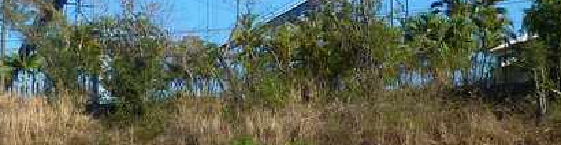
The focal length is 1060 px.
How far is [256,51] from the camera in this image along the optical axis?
2515 cm

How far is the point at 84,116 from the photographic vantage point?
25.1m

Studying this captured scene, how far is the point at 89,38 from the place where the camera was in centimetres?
2721

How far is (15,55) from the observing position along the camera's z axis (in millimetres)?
39460

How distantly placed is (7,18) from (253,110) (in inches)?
423

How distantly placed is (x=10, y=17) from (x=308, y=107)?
11668mm

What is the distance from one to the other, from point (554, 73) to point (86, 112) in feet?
36.2

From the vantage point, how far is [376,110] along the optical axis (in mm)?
20323

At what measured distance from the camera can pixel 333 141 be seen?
19.9 metres

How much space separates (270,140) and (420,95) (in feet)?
11.5

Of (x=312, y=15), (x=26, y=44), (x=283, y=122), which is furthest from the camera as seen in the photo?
(x=26, y=44)

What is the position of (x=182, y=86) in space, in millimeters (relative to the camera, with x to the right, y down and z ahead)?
(-2339, 344, 25207)

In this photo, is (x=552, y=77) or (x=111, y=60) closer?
(x=552, y=77)

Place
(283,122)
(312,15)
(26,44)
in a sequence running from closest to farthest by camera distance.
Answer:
(283,122), (312,15), (26,44)

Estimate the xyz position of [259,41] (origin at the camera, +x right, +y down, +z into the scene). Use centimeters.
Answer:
(-51, -73, 2513)

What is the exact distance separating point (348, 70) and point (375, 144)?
12.9 ft

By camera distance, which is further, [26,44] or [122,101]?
[26,44]

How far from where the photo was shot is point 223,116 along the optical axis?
71.1ft

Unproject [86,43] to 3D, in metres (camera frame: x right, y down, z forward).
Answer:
(-5.01, -0.76, 27.11)

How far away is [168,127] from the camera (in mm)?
21917

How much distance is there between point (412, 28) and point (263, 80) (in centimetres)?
529

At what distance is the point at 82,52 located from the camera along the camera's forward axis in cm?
2697

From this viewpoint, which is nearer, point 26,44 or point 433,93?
point 433,93
